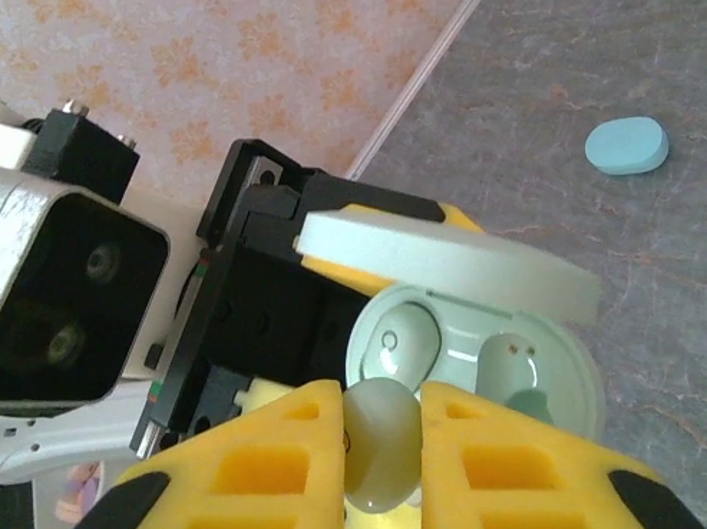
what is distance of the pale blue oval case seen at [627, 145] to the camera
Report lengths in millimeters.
About 427mm
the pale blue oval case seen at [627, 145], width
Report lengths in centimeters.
About 6.0cm
